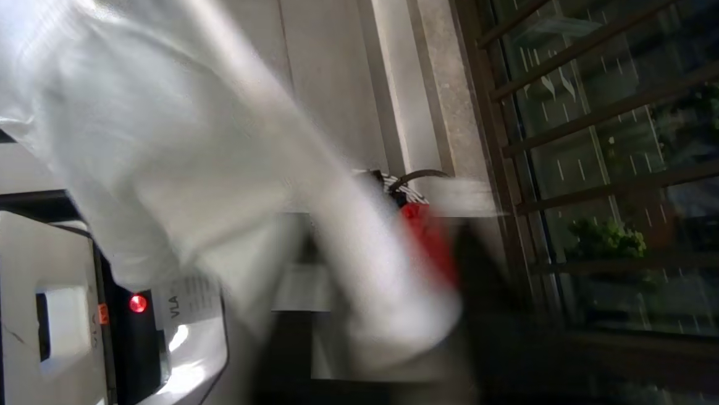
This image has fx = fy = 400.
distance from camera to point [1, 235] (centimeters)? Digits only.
22.9
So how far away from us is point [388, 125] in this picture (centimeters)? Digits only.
111.6
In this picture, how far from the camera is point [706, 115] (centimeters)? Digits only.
59.9
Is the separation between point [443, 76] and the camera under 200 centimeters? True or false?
True.
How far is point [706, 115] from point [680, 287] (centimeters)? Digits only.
27.1
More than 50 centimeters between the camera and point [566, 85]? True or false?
True.
